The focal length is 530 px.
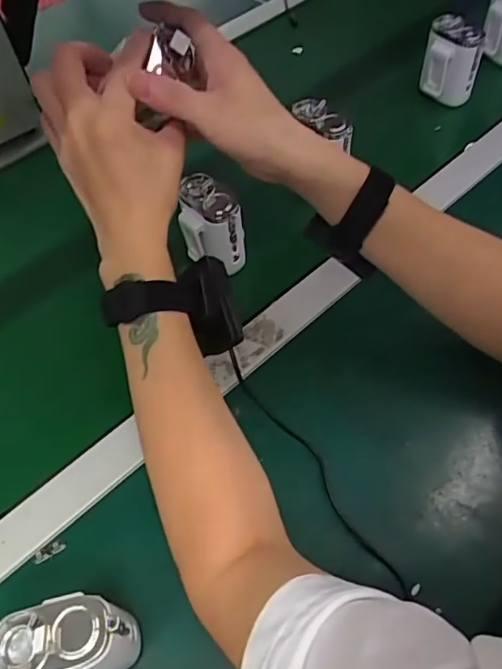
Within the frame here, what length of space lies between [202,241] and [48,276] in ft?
0.577

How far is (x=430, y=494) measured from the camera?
0.412m

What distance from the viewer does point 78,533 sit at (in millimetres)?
403

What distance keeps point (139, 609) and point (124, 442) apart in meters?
0.130

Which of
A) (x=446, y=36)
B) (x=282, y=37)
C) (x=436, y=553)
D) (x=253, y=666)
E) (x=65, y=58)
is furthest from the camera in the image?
(x=282, y=37)

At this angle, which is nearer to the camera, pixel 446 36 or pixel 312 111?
pixel 312 111

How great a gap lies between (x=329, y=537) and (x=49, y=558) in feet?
0.683

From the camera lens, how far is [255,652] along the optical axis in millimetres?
224

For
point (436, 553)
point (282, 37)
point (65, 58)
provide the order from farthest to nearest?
point (282, 37) > point (436, 553) > point (65, 58)

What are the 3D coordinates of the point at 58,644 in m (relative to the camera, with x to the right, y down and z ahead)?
(-0.107, 0.172, 0.292)

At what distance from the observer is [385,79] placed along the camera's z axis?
72.8 cm

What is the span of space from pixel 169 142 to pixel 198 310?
0.117 metres

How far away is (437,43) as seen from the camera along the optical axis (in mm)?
641

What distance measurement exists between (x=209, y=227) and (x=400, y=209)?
180mm

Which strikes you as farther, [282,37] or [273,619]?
[282,37]

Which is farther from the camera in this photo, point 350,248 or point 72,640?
point 350,248

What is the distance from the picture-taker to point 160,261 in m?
0.380

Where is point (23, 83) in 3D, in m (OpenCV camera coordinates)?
(-0.282, -0.310, 0.666)

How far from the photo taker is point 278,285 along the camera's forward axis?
626 millimetres

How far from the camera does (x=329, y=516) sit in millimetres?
400

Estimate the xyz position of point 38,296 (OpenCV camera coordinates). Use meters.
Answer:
(-0.221, -0.039, 0.554)

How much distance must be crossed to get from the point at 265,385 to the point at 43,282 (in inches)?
10.53

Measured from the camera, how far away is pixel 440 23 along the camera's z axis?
0.643m
